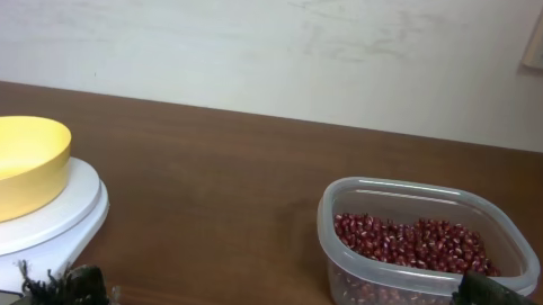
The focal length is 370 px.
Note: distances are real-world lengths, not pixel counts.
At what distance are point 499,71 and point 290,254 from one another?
0.456 metres

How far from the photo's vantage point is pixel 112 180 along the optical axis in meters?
0.427

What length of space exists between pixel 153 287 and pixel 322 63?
1.367 feet

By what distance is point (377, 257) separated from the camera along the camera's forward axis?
288mm

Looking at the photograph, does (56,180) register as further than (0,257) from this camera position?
Yes

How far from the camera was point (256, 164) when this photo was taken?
0.487 meters

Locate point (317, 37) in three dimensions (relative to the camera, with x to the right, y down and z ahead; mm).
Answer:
(71, -177, 563)

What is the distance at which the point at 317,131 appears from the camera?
23.57 inches

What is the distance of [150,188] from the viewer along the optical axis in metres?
0.421

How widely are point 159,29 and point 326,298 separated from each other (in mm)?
478

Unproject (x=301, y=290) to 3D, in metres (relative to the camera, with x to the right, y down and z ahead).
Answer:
(0.026, 0.118, 0.311)

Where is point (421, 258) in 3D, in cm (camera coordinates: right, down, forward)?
(12.4, 8.7, 29.7)

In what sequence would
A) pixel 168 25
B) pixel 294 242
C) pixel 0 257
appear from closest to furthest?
pixel 0 257 < pixel 294 242 < pixel 168 25

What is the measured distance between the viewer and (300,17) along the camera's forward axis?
0.551 meters

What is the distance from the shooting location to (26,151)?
362mm

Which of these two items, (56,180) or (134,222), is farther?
(134,222)

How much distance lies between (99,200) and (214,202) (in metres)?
0.115

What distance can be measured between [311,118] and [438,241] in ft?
1.144

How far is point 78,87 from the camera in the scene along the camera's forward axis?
64.7 centimetres

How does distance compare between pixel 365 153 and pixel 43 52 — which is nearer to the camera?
pixel 365 153

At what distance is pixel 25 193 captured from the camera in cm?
28.7

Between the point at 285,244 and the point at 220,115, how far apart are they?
0.316 metres

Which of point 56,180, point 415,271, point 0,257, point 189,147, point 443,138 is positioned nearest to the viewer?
point 415,271
